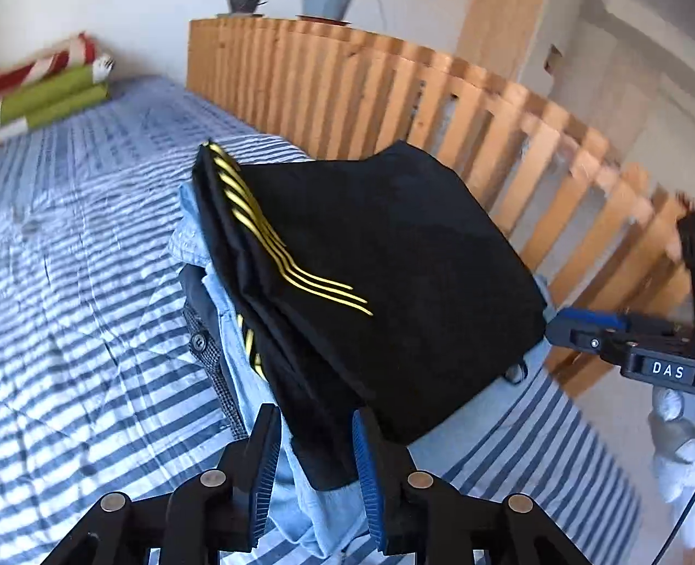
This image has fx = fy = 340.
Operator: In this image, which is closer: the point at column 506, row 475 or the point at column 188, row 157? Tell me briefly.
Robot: The point at column 506, row 475 is the nearer one.
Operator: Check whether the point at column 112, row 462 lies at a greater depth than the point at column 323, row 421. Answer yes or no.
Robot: yes
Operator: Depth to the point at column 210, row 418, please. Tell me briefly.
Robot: Approximately 22.8 cm.
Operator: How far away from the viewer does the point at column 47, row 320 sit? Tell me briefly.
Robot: 23.8 cm, roughly.
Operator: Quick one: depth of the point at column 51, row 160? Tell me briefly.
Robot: Roughly 47.3 cm.
